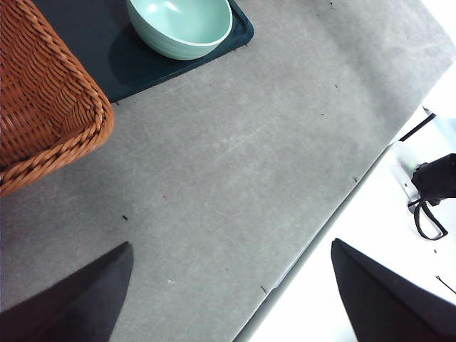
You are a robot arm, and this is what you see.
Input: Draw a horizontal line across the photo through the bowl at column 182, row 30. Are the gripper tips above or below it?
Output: below
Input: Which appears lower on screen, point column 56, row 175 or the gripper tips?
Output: the gripper tips
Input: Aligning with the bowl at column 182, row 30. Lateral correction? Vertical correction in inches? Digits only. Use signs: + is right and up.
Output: (-2.5, 3.7)
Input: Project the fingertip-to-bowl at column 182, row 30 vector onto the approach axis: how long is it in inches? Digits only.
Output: 13.4
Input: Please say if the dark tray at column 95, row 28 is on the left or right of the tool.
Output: left
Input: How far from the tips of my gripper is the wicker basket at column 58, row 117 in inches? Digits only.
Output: 9.5
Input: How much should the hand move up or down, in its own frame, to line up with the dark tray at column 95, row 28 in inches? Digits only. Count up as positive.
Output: 3.7
